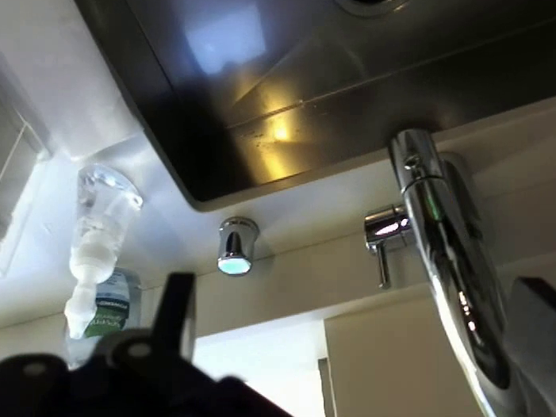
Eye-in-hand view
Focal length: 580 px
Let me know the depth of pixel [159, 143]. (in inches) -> 25.5 inches
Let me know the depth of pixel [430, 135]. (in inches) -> 24.8 inches
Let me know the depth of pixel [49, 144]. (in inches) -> 24.1 inches
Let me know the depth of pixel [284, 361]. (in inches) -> 28.7 inches
